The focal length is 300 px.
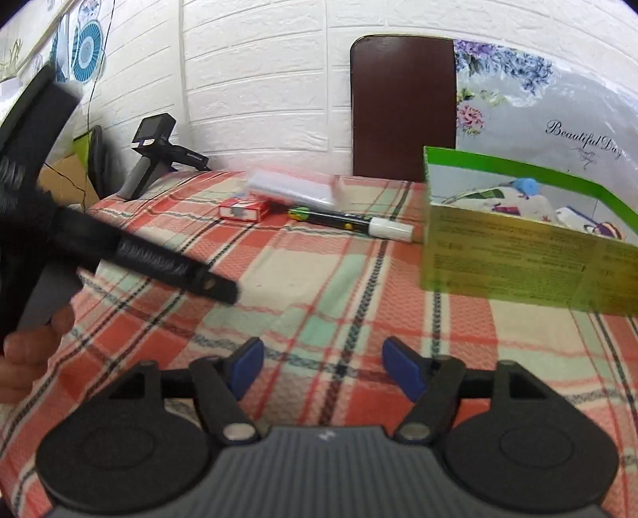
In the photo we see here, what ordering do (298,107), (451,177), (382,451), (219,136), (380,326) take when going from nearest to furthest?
(382,451) < (380,326) < (451,177) < (298,107) < (219,136)

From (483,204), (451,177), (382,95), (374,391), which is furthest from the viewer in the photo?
(382,95)

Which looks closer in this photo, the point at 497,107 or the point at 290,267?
the point at 290,267

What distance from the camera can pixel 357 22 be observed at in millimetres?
349

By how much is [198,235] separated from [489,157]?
14.03 inches

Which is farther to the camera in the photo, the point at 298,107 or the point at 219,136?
the point at 219,136

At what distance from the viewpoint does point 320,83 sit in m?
0.428

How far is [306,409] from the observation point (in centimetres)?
13.4

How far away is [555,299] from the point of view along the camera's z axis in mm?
179

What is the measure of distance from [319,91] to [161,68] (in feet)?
1.304

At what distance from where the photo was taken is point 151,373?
0.073 m

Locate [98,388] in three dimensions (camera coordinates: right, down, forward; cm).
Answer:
(-14.3, 7.0, 13.6)

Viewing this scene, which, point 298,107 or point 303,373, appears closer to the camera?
point 303,373

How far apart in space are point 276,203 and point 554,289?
11.38 inches

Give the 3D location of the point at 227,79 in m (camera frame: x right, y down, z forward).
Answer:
(-0.194, -0.385, 0.462)

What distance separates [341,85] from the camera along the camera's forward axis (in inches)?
16.56

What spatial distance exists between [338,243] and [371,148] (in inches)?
10.40

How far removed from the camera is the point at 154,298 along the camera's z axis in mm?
214

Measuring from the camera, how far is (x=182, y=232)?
308 mm

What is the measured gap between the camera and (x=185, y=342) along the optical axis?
173 millimetres

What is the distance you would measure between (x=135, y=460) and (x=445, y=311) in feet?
0.623

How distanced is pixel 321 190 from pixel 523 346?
252 mm

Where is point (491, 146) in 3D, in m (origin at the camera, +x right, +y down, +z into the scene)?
(0.252, -0.202, 0.375)
